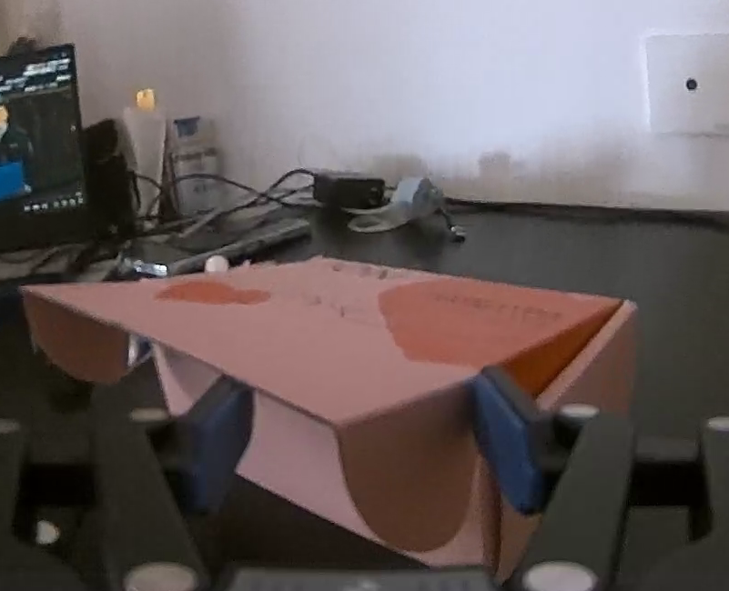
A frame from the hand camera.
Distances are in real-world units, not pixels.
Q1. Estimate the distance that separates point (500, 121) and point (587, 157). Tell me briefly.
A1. It comes to 9.6 cm.

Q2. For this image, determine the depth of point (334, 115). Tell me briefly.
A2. 74.4 cm, roughly.

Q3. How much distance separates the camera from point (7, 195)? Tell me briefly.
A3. Estimated at 73.0 cm.

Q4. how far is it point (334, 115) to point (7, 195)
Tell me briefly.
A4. ~41.0 cm

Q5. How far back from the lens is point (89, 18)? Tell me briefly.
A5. About 92.6 cm.

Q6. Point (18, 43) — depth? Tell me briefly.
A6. About 99.2 cm.

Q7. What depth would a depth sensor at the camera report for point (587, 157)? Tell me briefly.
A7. I'd say 60.4 cm.

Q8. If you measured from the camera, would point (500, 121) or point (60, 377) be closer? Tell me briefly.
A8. Point (60, 377) is the nearer one.

